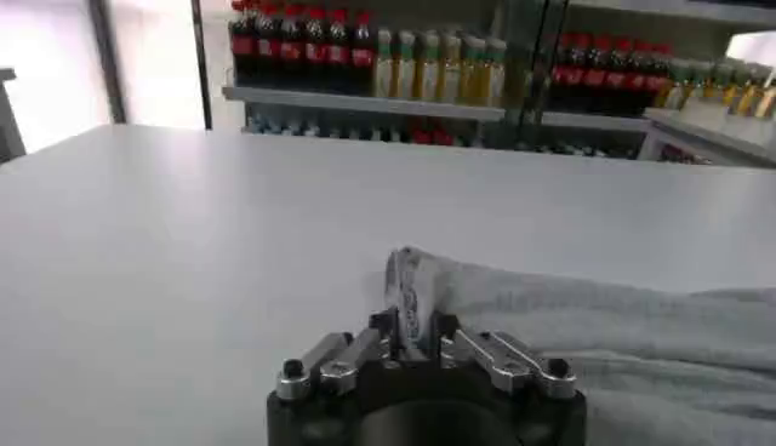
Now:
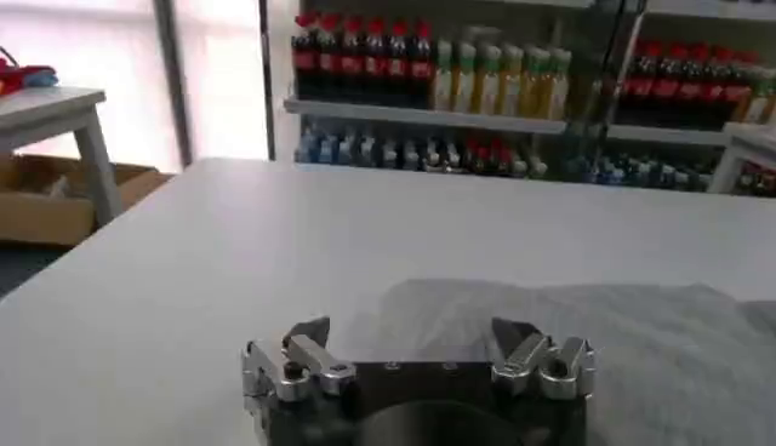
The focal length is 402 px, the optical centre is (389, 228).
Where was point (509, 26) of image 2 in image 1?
[450, 17]
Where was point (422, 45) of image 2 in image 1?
[362, 32]
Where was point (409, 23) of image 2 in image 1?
[349, 11]
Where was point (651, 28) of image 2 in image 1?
[582, 22]
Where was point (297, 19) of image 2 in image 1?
[235, 5]
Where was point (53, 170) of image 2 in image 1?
out of view
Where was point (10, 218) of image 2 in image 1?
out of view
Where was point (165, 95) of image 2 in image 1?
[99, 85]
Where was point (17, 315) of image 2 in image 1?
out of view
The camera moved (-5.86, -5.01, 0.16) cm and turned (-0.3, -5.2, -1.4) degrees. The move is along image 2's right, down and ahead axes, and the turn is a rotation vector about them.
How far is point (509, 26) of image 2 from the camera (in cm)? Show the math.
Same point in image 1: (450, 17)
Lens distortion: small
Without the rotation = (450, 17) rotated by (0.3, 5.2, 1.4) degrees = (493, 12)
Parallax in x = 493 - 509 = -16 px
Pixels from centre = 493 - 389 = 104 px
Depth = (focal length · move right - pixels from centre · move ahead) / parallax = (402 · (-5.86) - 104 · 0.16) / (-16) = (-2355.72 - 16.64) / (-16) = -2372.36 / (-16) = 148.3 cm
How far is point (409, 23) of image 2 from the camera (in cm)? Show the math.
Same point in image 1: (349, 11)
Lens distortion: small
Without the rotation = (349, 11) rotated by (0.3, 5.2, 1.4) degrees = (391, 9)
Parallax in x = 391 - 409 = -18 px
Pixels from centre = 391 - 389 = 2 px
Depth = (focal length · move right - pixels from centre · move ahead) / parallax = (402 · (-5.86) - 2 · 0.16) / (-18) = (-2355.72 - 0.32) / (-18) = -2356.04 / (-18) = 130.9 cm
